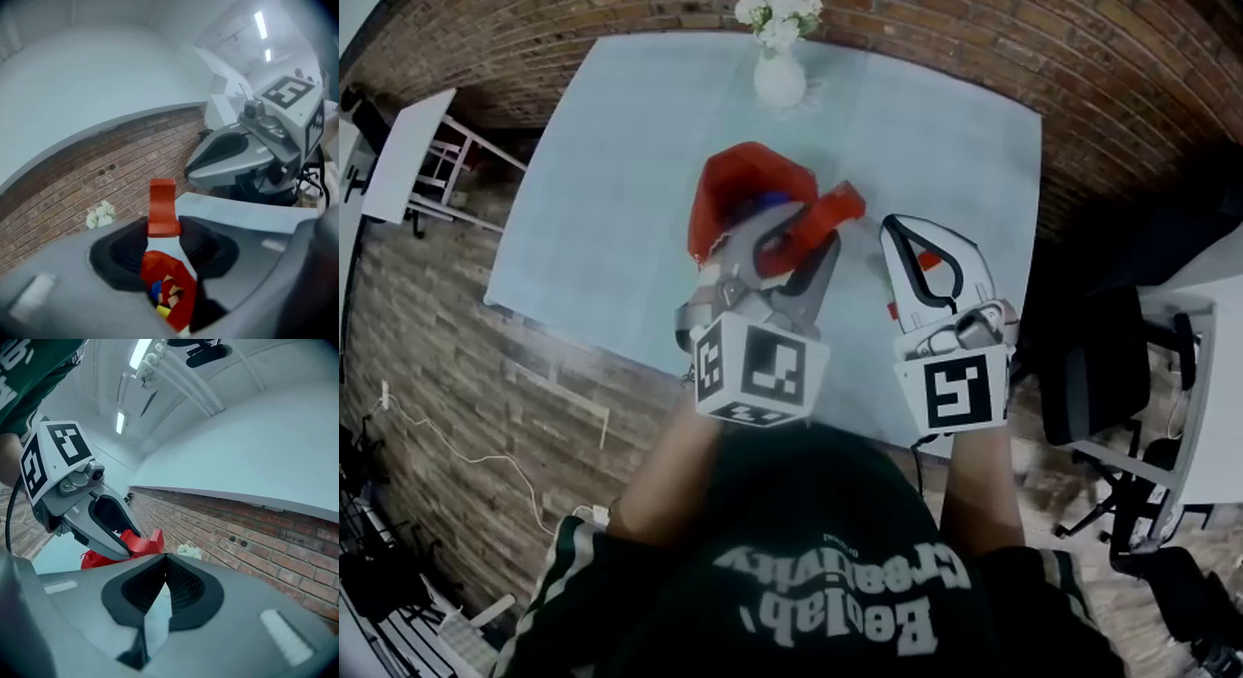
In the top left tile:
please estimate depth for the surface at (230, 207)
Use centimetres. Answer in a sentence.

Along the camera's viewing axis, the surface at (230, 207) is 46.7 cm out.

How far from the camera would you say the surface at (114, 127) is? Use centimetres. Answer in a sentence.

The surface at (114, 127) appears at a camera distance of 57.1 cm.

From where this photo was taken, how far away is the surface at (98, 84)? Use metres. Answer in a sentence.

From the lens, the surface at (98, 84) is about 0.395 m away.

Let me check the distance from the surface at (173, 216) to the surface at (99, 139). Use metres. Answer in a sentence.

Taking depth into account, the surface at (173, 216) and the surface at (99, 139) are 0.651 m apart.

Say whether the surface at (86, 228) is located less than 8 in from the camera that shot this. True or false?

false

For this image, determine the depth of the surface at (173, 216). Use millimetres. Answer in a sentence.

From where the picture was taken, the surface at (173, 216) is about 105 mm away.

